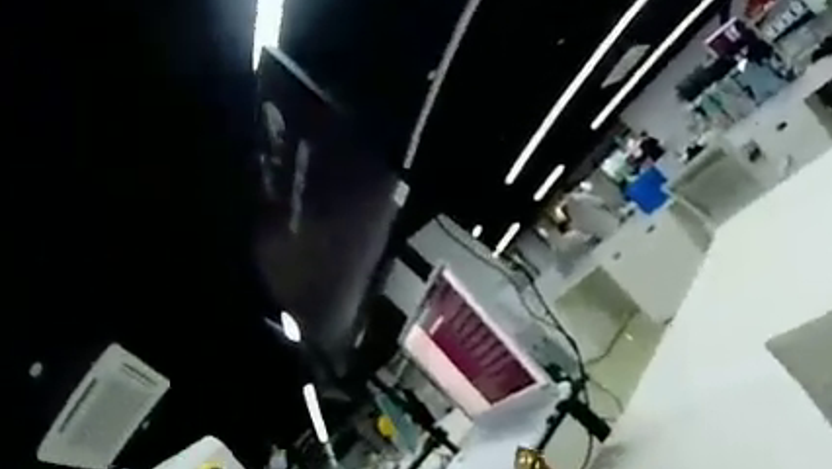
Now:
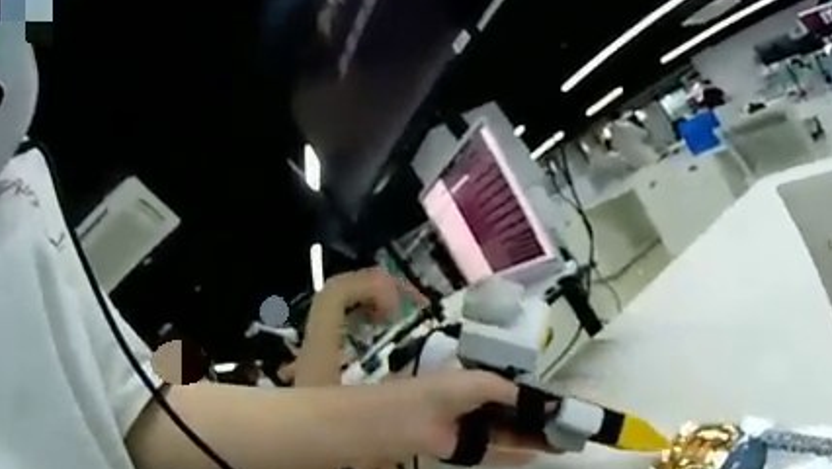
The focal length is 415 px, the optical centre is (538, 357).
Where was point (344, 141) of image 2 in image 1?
[314, 299]
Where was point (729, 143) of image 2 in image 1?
[678, 195]
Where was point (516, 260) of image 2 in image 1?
[509, 390]
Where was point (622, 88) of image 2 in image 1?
[562, 165]
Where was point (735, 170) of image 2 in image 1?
[692, 220]
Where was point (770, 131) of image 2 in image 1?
[713, 171]
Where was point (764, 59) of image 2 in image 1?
[687, 96]
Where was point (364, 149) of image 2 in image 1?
[335, 302]
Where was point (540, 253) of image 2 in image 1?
[530, 381]
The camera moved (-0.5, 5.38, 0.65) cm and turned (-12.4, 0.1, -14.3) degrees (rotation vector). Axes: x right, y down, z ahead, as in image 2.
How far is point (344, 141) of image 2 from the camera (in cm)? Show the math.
In image 1: (314, 299)
Lens distortion: too large to triangulate
Depth by eye ~ 66.5 cm
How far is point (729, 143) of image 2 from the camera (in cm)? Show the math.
In image 1: (678, 195)
Lens distortion: too large to triangulate
Depth by eye ~ 170.9 cm
